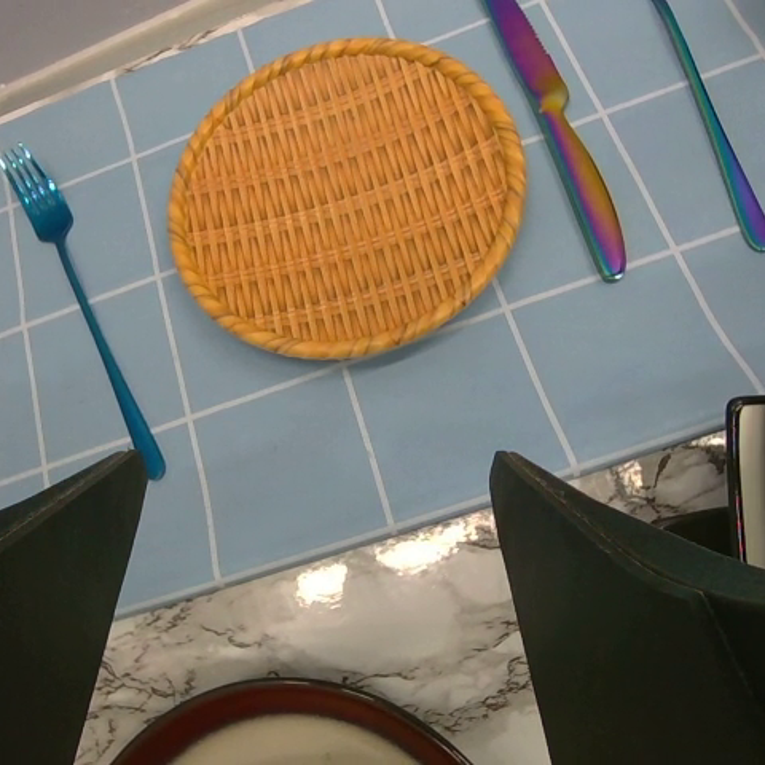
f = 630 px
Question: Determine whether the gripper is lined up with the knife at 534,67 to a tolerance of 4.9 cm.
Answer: No

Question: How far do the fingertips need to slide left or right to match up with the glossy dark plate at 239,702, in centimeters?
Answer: Best guess: 3.6 cm left.

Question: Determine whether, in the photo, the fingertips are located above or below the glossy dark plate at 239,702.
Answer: The fingertips appear above the glossy dark plate at 239,702 in the photo.

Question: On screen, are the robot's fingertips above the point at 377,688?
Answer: Yes.

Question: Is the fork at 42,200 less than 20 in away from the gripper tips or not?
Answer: Yes

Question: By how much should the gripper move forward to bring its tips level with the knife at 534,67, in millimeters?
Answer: The knife at 534,67 is 256 mm ahead.

